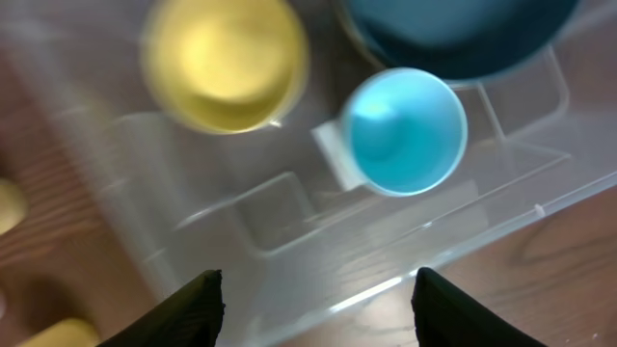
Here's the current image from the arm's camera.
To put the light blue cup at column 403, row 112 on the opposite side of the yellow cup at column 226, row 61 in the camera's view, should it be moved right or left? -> left
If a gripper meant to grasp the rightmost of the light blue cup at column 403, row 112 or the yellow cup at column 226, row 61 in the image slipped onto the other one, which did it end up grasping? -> the yellow cup
